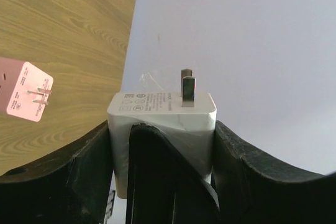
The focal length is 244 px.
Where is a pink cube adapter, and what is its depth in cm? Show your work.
Position in the image: (13, 91)
Endpoints: (3, 113), (16, 59)
Size in pixels = √((16 − 3)² + (113 − 59)²) = 56 px
Physical size ≈ 5.8 cm
Distance = focal length × physical size ÷ size in pixels = 244 × 5.8 ÷ 56 = 25.3 cm
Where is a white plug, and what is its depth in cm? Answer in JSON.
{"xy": [162, 108], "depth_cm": 12.1}
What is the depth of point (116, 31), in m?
0.610
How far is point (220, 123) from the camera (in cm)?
13.4
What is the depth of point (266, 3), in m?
0.682
